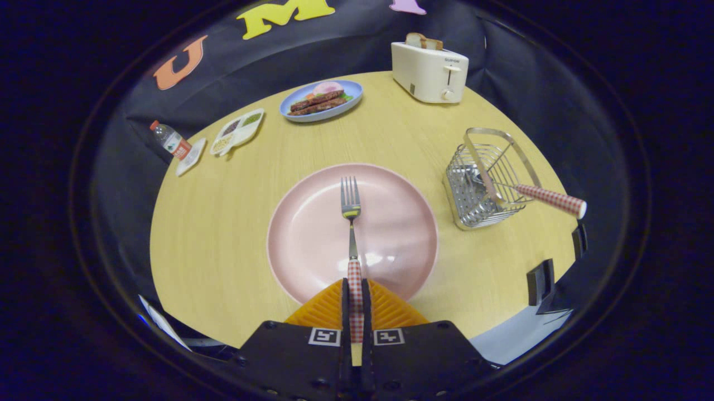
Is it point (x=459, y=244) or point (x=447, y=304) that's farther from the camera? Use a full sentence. In this photo, of point (x=459, y=244) and point (x=447, y=304), the more distant one is point (x=459, y=244).
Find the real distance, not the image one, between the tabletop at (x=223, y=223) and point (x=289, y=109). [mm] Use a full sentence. The vector from the tabletop at (x=223, y=223) to point (x=289, y=109) has a length of 318 mm.
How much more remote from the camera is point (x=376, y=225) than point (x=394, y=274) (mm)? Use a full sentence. Along the optical axis, point (x=376, y=225) is offset behind point (x=394, y=274) by 31 mm.
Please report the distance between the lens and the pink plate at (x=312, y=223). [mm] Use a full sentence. The image puts the pink plate at (x=312, y=223) at a depth of 224 mm.
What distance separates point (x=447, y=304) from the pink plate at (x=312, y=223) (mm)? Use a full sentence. The 3D distance between point (x=447, y=304) and the pink plate at (x=312, y=223) comes to 211 mm.
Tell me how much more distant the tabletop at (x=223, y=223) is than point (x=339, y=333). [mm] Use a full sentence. Taking point (x=339, y=333) as the reference, the tabletop at (x=223, y=223) is farther away by 179 mm.
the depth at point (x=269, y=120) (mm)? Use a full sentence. Seen from the camera, point (x=269, y=120) lies at a depth of 362 mm.
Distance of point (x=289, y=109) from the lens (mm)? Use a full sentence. Point (x=289, y=109) sits 342 mm from the camera.
